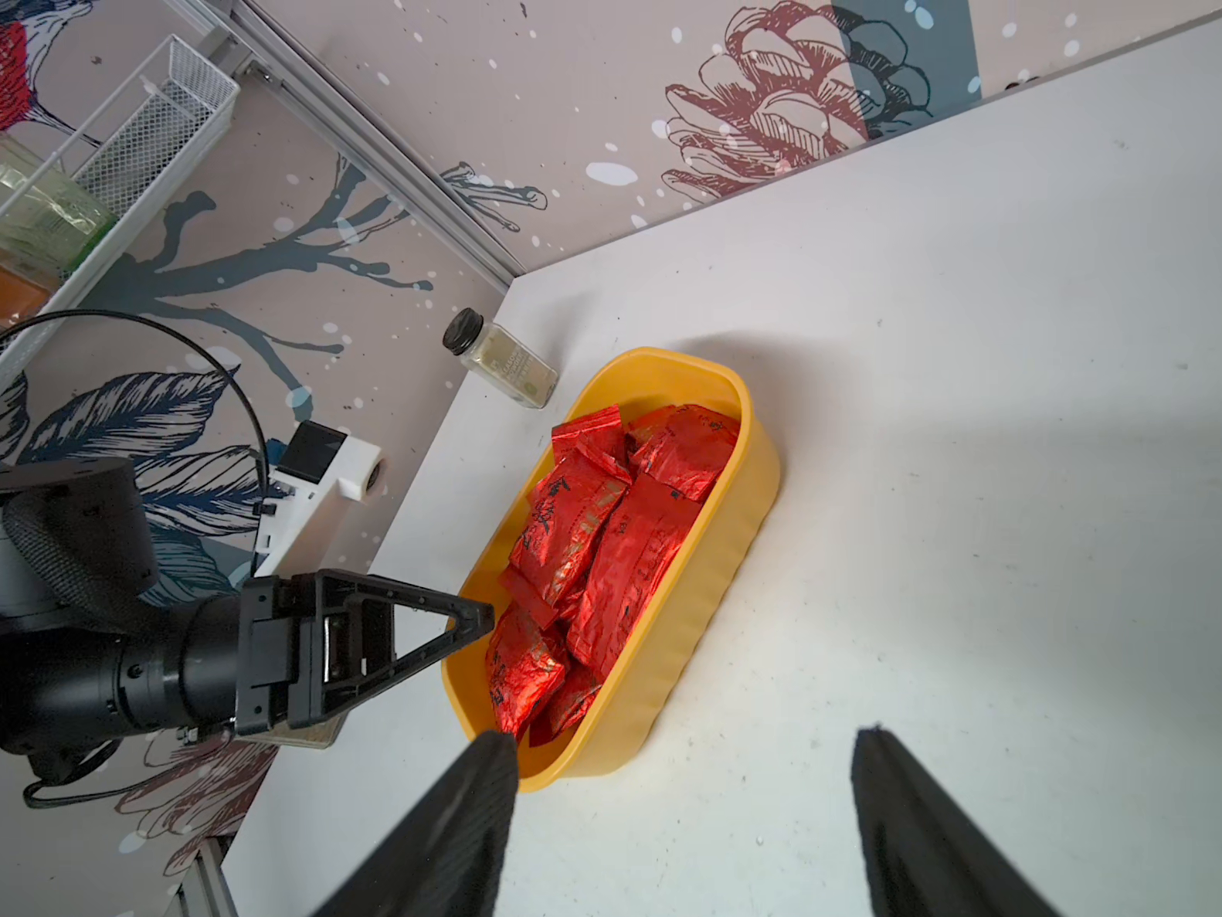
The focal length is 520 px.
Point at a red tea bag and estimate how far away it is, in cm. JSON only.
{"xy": [648, 526], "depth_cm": 28.1}
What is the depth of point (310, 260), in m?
0.623
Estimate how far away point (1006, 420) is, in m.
0.261
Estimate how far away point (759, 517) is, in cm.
30.8
